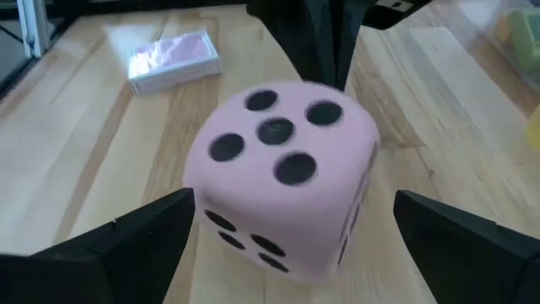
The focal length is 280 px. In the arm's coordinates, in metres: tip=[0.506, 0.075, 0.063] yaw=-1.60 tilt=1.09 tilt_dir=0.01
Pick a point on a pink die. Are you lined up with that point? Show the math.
Pink die: at (283, 151)
Going straight down, the gripper lands at: (297, 199)
Offset right in the picture ≈ -0.004 m
Offset up in the picture ≈ 0.014 m
Picture right, in the arm's axes = (cos(yaw), sin(yaw)) = (cos(-1.60), sin(-1.60)) = (-0.029, -1.000)
Picture up, in the arm's axes = (-sin(yaw), cos(yaw)) = (1.000, -0.029)
Move = offset right · picture right + offset up · picture up = -0.004 · (-0.029, -1.000) + 0.014 · (1.000, -0.029) = (0.014, 0.004) m
Target = tip + move = (0.506, 0.075) + (0.014, 0.004) = (0.520, 0.079) m
Distance to move = √(0.014² + 0.004²) = 0.015 m
Lined up (within 0.02 m)? 0.015 < 0.02, so yes
